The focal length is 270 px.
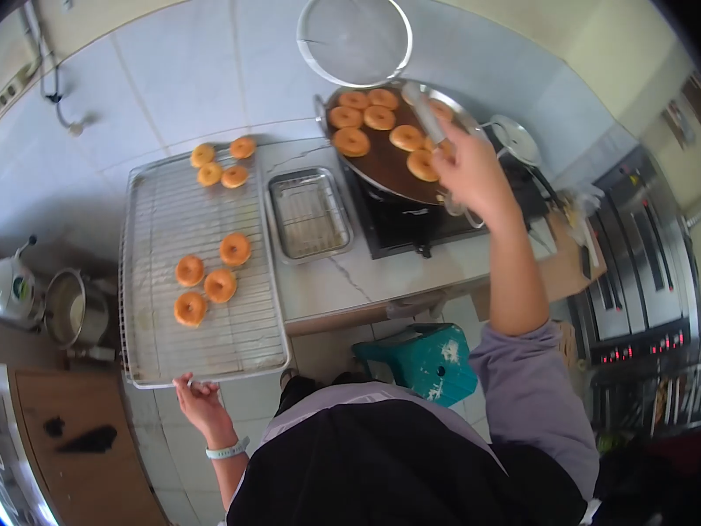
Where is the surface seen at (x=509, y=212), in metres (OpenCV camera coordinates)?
(0.164, -0.052, 0.242)

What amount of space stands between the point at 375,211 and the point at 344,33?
0.400 m

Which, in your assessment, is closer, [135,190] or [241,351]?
[241,351]

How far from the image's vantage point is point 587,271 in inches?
31.28

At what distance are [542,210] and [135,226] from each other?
134.8 centimetres

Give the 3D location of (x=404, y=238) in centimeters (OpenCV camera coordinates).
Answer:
(12.7, -5.9, 63.5)

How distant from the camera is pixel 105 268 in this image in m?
0.699

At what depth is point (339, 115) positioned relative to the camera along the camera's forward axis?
50.7cm

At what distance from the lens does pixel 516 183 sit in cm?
77.0

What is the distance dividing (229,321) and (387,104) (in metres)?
0.604

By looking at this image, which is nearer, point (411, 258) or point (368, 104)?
point (368, 104)

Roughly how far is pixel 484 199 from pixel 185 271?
57.6 cm

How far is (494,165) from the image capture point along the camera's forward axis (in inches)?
9.58

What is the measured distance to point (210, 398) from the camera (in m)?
0.380

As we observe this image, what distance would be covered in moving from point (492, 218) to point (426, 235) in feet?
1.385

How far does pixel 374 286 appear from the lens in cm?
62.6

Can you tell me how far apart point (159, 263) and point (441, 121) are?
0.653m

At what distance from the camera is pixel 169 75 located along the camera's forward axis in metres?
0.392

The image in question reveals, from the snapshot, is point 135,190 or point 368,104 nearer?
point 368,104

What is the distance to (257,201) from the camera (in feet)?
2.045

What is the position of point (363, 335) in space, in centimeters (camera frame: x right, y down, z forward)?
(6.5, 35.5, 130.0)
